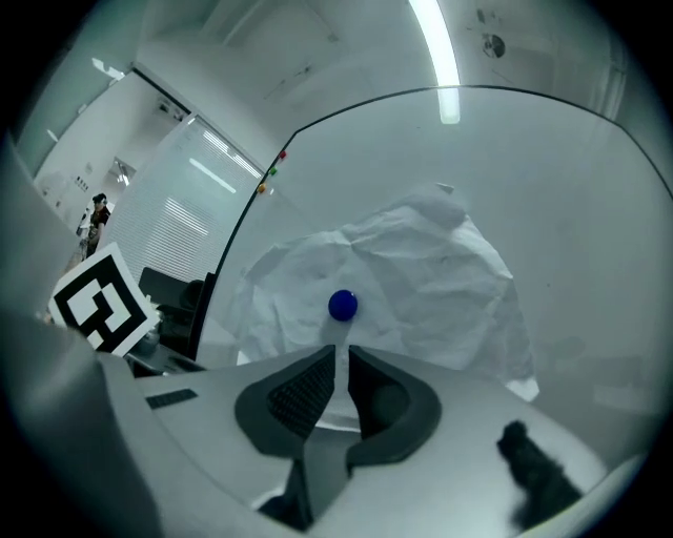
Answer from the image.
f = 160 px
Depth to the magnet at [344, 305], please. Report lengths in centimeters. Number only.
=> 14
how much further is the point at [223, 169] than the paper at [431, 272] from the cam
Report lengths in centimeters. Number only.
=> 113
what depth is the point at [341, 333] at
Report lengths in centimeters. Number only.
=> 14
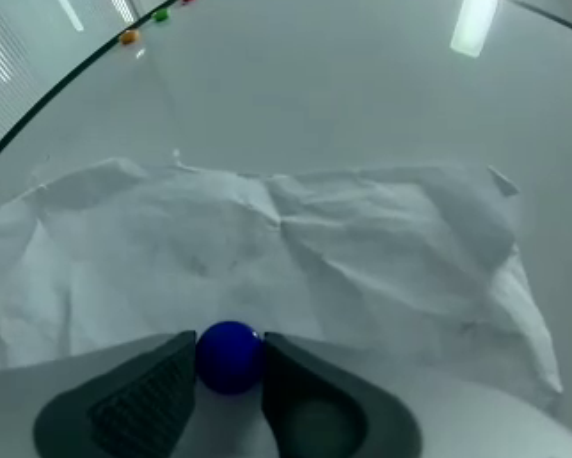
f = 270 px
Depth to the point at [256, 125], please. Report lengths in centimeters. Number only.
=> 17
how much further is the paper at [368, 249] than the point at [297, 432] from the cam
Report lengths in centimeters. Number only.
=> 4
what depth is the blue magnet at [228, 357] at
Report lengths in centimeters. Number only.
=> 11
